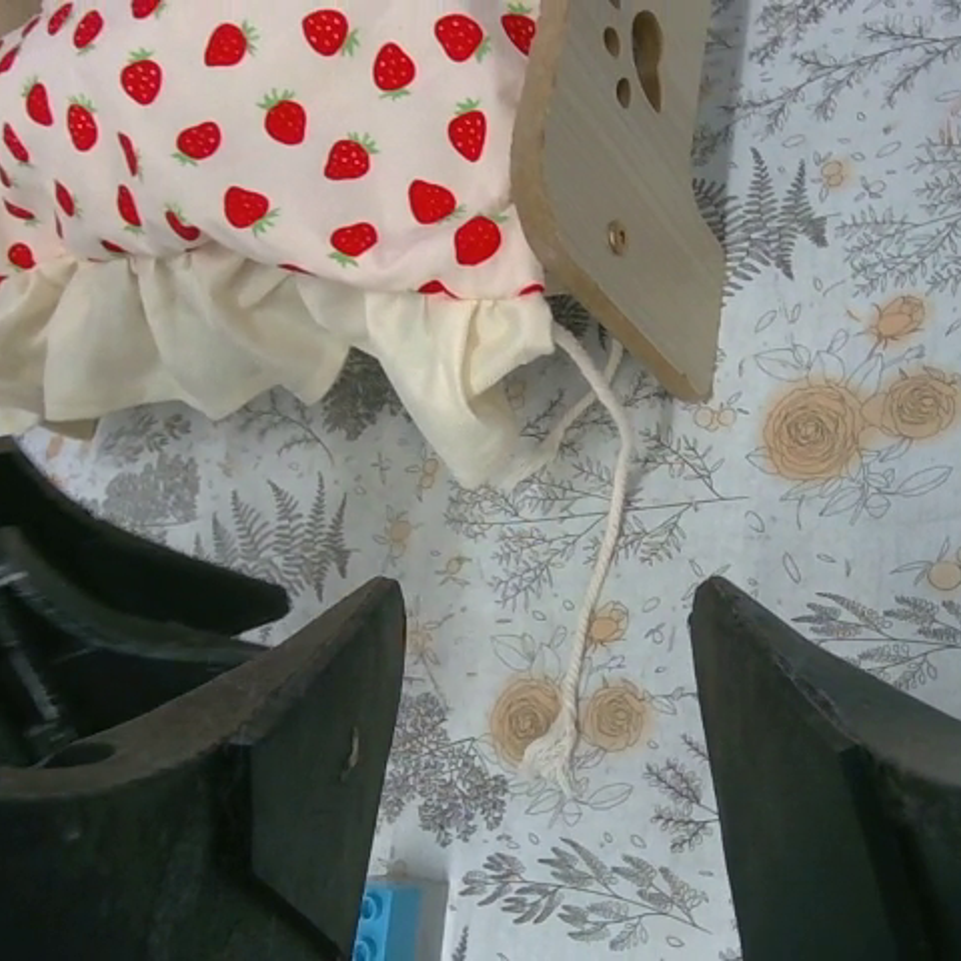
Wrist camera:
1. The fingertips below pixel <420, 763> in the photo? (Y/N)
N.
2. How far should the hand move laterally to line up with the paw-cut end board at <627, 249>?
Roughly 1.1 inches to the right.
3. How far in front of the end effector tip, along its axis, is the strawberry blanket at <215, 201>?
Something like 7.8 inches.
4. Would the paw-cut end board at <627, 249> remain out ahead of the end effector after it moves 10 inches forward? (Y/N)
N
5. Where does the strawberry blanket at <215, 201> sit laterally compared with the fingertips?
Something like 4.7 inches to the left.
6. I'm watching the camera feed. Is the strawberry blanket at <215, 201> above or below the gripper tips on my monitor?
The strawberry blanket at <215, 201> appears above the gripper tips in the shot.
